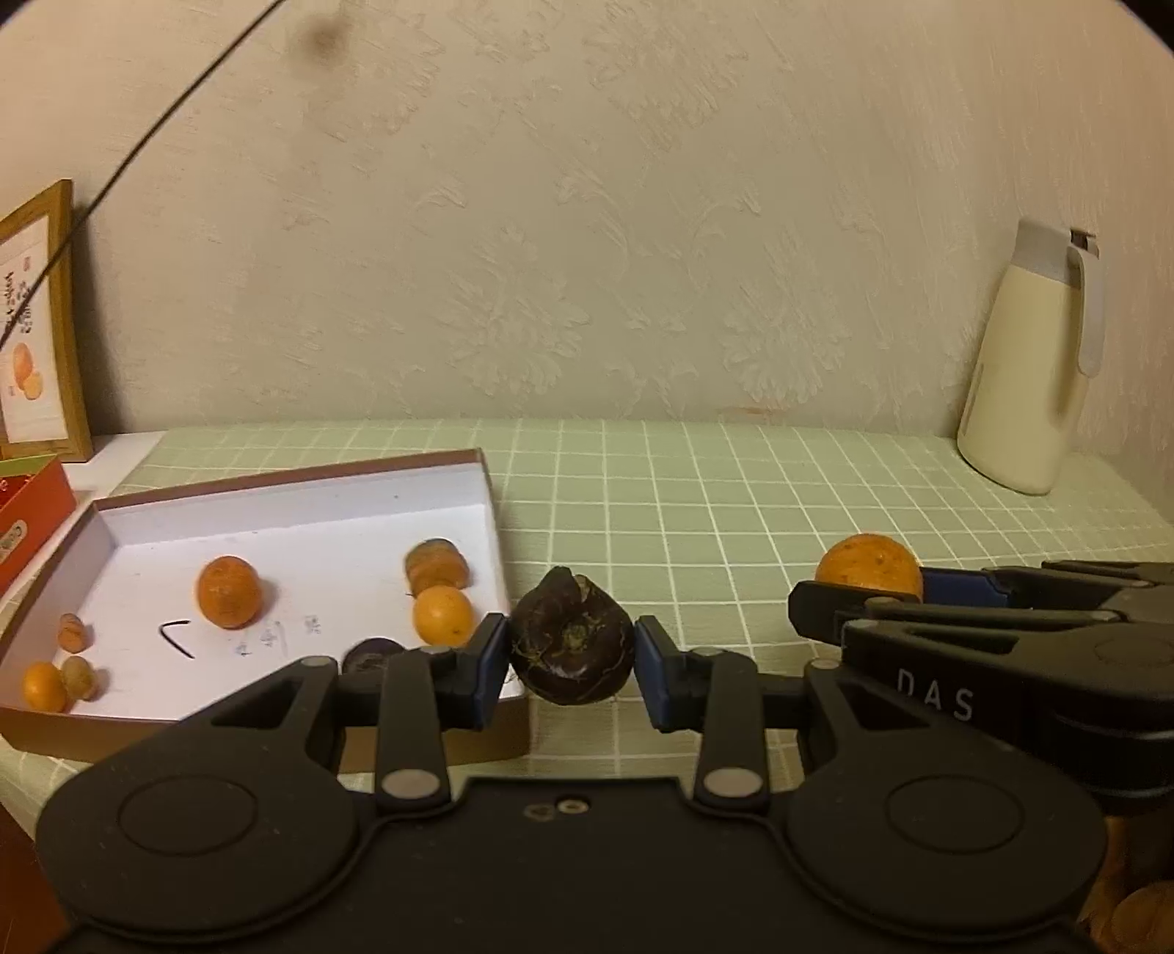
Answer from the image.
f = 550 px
### i need to know: does the shallow white-lined box at pixel (294, 507) go farther from the camera or closer to the camera when it's moved to the dark brown round fruit at pixel (573, 646)?
closer

### Relative to the mandarin, is the dark brown round fruit at pixel (573, 646) farther from or closer to the camera?
closer

### In the picture, does the path from the cream jug to the mandarin go down or up?
down

### Compared with 3in, is the dark brown round fruit at pixel (573, 646) wider? True or false?
false

### To bring the dark brown round fruit at pixel (573, 646) to the shallow white-lined box at pixel (294, 507), is the motion to the right or to the left in the image?
left

### The dark brown round fruit at pixel (573, 646) is fixed in place; which horizontal direction should the cream jug be shifted to reach it?
left

### If the robot picked up the cream jug, which horizontal direction would it need to carry it to reach the mandarin?
left

### Taking the dark brown round fruit at pixel (573, 646) as the reference, is the cream jug closer or farther from the camera's point of view?
farther

